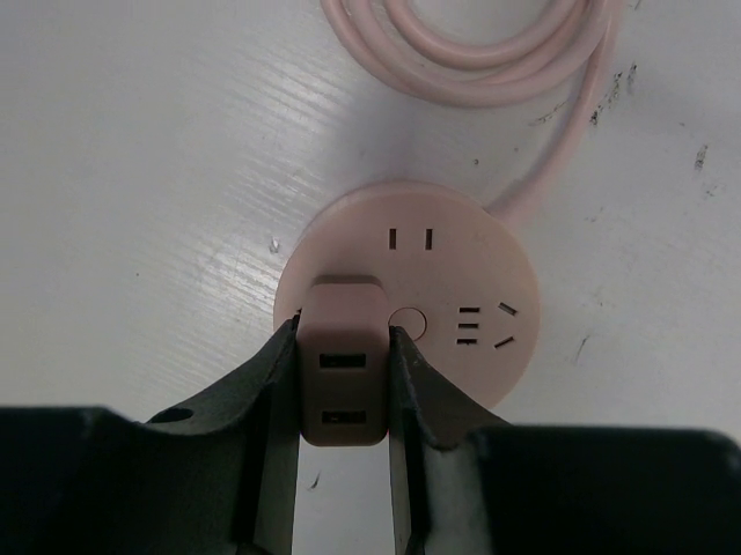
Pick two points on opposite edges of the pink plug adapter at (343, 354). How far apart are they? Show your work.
Physical size ≈ 4.7 cm
Opposite edges: (343, 282), (343, 445)
Apparent size = 445 - 282 = 163 px
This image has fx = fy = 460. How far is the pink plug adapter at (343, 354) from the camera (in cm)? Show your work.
Depth = focal length · physical size / apparent size = 460 · 4.7 / 163 = 13.3 cm
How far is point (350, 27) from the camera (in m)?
0.153
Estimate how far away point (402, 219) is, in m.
0.148
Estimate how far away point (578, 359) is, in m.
0.194
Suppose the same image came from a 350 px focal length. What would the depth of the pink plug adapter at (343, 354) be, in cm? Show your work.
Depth = focal length · physical size / apparent size = 350 · 4.7 / 163 = 10.1 cm
